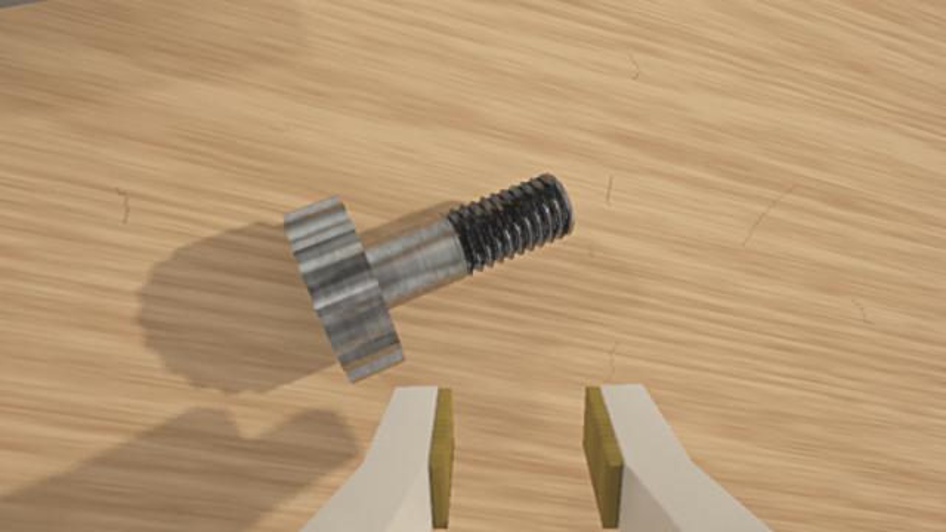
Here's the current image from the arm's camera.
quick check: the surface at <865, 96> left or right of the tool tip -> right
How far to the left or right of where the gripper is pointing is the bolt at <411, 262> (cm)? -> left 2.1
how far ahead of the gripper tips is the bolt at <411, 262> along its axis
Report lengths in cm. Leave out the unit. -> 2.3
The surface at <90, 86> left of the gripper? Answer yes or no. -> yes
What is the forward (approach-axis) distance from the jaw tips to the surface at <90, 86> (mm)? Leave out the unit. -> 49
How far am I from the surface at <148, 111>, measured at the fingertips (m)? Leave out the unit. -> 0.109
